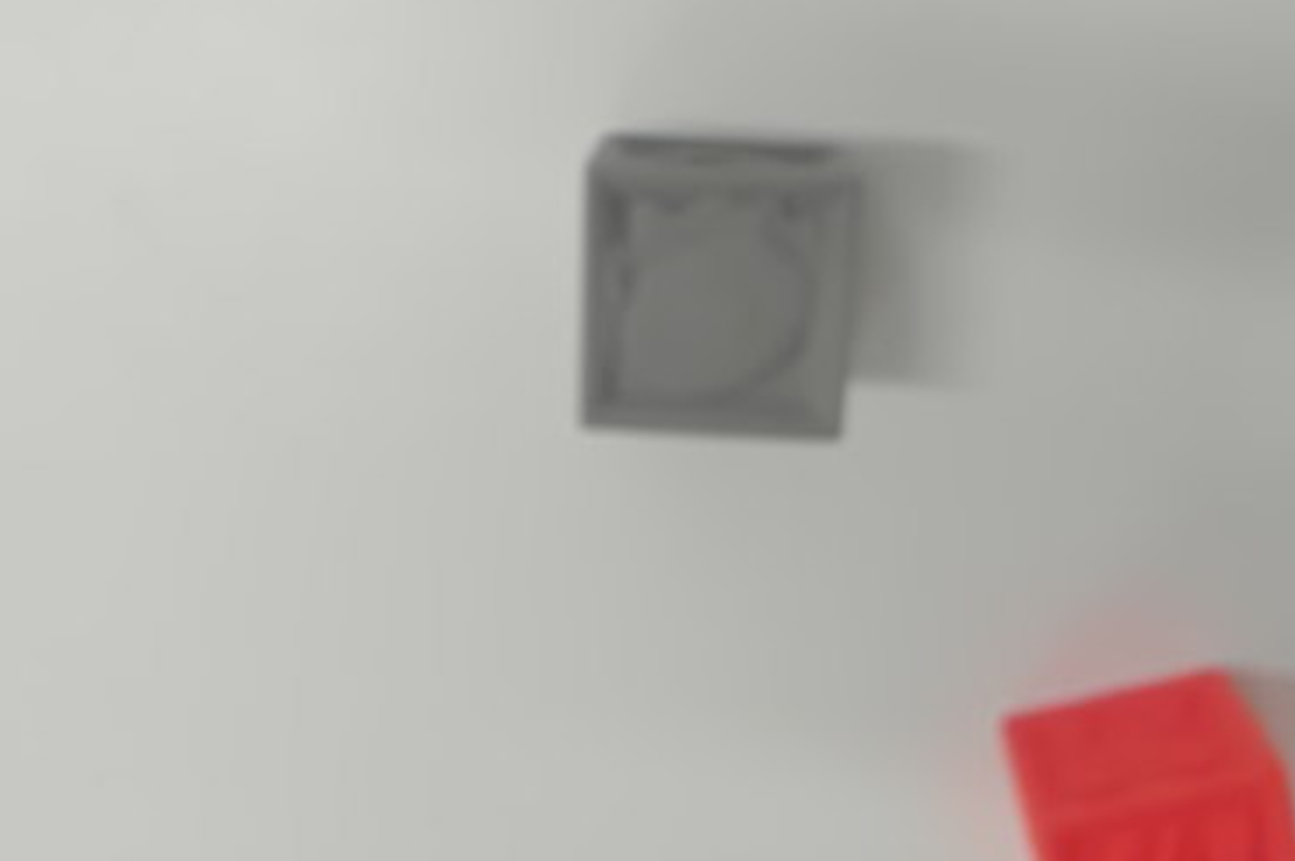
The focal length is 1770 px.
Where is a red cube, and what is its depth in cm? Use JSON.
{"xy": [1156, 792], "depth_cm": 37.9}
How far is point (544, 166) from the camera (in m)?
0.394
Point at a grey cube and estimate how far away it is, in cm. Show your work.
Pixel: (719, 278)
Endpoints: (587, 279), (852, 293)
Size in pixels = sqrt((852 - 587)**2 + (293 - 279)**2) = 265 px
Physical size ~ 5.2 cm
Depth = focal length * physical size / size in pixels = 1770 * 5.2 / 265 = 34.7 cm
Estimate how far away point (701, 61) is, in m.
0.387
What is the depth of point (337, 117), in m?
0.392
